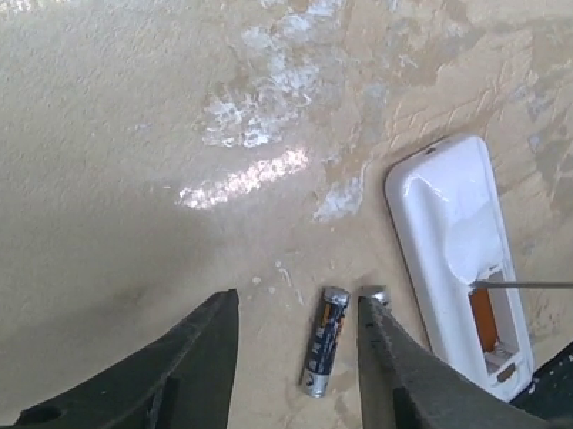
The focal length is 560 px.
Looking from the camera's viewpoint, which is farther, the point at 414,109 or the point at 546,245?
the point at 546,245

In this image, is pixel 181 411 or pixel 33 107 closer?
pixel 181 411

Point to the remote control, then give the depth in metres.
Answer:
[462, 262], 0.221 metres

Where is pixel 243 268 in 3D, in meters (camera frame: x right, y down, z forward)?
(-0.015, 0.019, 0.200)

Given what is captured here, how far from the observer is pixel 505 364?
24.6 cm

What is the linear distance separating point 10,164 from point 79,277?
0.126 ft

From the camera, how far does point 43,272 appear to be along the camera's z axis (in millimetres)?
170

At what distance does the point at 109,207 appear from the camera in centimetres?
17.5

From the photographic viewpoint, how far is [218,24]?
18.1cm

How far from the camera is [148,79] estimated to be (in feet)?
0.571

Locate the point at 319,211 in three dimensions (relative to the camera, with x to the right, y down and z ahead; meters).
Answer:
(0.013, -0.001, 0.210)

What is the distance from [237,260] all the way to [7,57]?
93 millimetres

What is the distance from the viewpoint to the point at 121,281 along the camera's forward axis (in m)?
0.181

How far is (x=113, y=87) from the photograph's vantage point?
0.170 metres

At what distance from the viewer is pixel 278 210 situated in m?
0.202

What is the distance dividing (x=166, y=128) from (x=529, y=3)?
6.86 inches

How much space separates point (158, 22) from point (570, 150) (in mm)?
210

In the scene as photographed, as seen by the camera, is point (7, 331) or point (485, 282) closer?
point (7, 331)

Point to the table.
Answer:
(77, 84)
